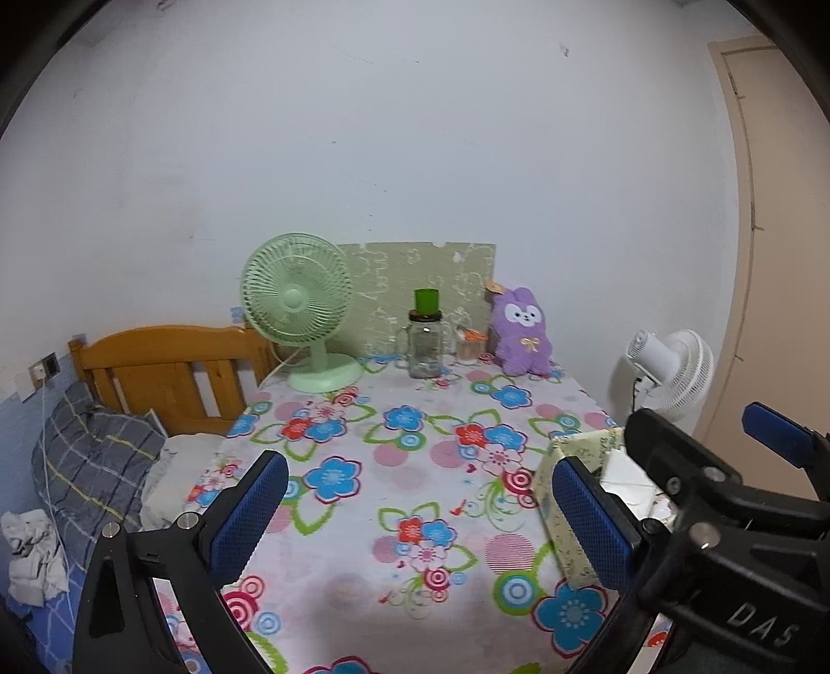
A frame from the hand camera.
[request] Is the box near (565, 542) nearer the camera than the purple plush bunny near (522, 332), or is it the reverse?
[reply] The box is the nearer one.
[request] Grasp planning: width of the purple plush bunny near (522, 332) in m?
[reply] Something like 0.136 m.
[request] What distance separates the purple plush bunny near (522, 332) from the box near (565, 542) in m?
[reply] roughly 0.506 m
